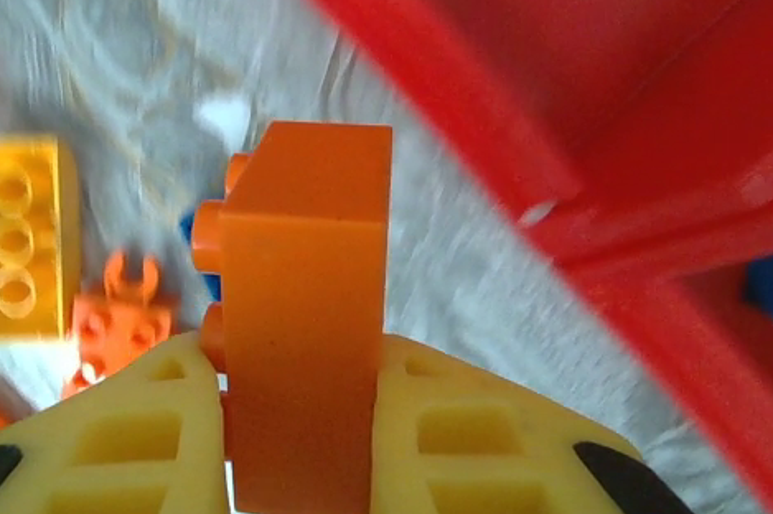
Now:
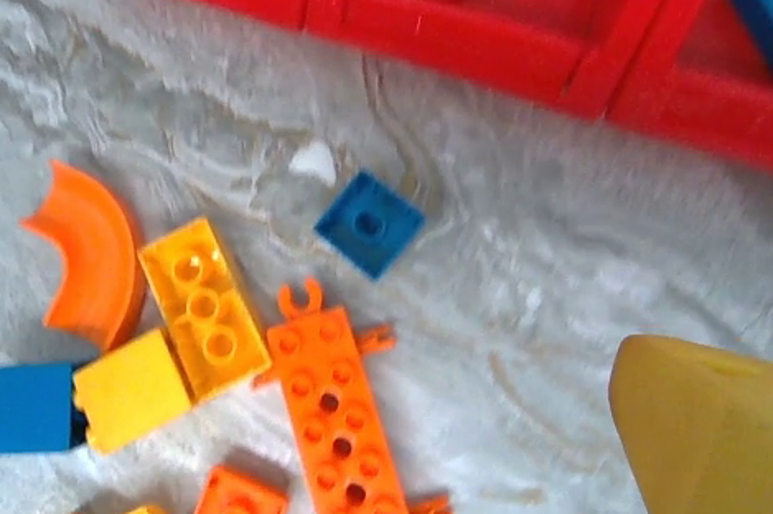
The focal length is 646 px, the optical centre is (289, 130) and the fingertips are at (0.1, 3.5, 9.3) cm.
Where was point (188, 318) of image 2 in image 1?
out of view
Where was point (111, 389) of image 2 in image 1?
out of view
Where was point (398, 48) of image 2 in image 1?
[380, 53]
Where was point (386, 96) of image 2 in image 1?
[350, 82]
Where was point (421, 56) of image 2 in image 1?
[401, 77]
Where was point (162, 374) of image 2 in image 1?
out of view
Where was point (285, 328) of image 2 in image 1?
[97, 308]
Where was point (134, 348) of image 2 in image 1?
out of view
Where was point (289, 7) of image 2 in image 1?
out of view
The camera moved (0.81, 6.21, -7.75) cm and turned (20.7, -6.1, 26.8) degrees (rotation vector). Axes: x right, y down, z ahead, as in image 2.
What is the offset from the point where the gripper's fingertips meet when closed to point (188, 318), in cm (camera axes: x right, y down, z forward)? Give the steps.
In image 1: out of view, so can't triangulate
Depth ≈ 25.5 cm
Right of the camera = (x − centre x) × depth ÷ focal length = (188 − 289) × 25.5 ÷ 646 = -4.0 cm
Down from the camera = (y − centre y) × depth ÷ focal length = (318 − 130) × 25.5 ÷ 646 = 7.4 cm
Offset = (right, down, depth) − fingertips = (-4.0, 7.4, 25.5) − (0.1, 3.5, 9.3) = (-4.1, 3.9, 16.2) cm
Between the fingers? no
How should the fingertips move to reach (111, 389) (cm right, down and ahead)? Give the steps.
In image 1: out of view, so can't triangulate
Depth ≈ 24.0 cm
Right of the camera = (x − centre x) × depth ÷ focal length = (111 − 289) × 24.0 ÷ 646 = -6.6 cm
Down from the camera = (y − centre y) × depth ÷ focal length = (389 − 130) × 24.0 ÷ 646 = 9.6 cm
Offset = (right, down, depth) − fingertips = (-6.6, 9.6, 24.0) − (0.1, 3.5, 9.3) = (-6.7, 6.1, 14.7) cm
Between the fingers? no
